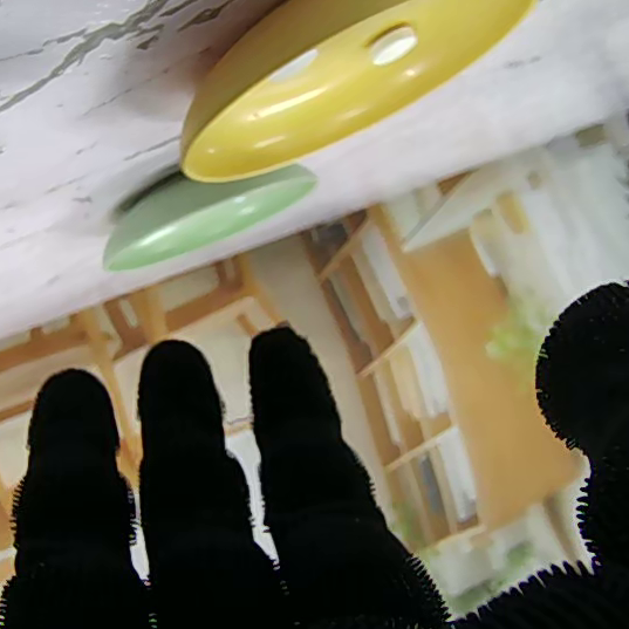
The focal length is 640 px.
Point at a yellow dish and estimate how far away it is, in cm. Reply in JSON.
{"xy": [367, 66], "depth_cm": 19.4}
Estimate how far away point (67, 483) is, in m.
0.107
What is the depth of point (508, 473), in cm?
78.0
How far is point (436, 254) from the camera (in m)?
0.742
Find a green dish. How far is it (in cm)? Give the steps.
Pixel: (190, 212)
Edges: (106, 243), (299, 166)
Span in the image = sqrt((299 - 106)^2 + (243 - 166)^2) = 208 px
Real span: about 8.2 cm
Distance = focal length * real span / span in the image = 640 * 8.2 / 208 = 25.2 cm
